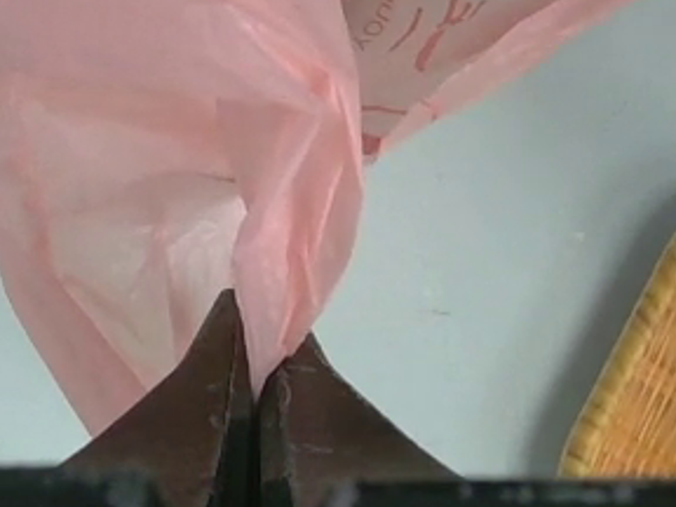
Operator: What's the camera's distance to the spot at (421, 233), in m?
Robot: about 0.366 meters
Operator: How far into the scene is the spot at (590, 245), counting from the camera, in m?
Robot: about 0.388 meters
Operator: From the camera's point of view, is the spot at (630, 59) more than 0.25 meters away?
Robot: yes
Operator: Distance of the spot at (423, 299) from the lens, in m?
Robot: about 0.367 meters
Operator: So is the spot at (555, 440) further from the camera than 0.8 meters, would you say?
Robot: no
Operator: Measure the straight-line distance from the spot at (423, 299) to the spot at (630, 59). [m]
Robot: about 0.137 meters
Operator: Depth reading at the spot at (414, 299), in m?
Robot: about 0.366 meters
